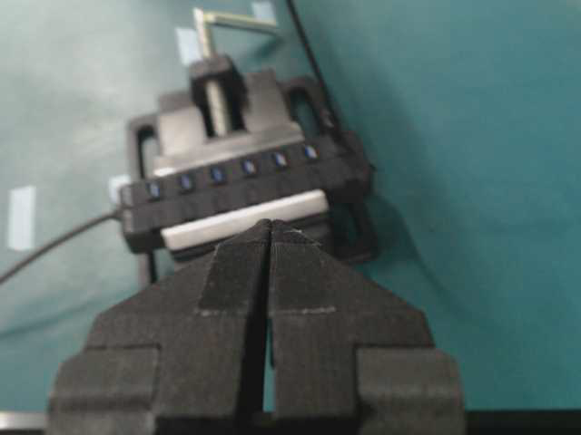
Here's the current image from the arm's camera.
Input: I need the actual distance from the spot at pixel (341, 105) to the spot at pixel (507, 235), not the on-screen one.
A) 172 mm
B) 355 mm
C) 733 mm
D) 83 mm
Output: A) 172 mm
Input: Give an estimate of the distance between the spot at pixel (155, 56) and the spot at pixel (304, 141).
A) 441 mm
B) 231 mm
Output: B) 231 mm
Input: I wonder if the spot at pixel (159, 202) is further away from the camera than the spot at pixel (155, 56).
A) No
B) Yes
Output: A) No
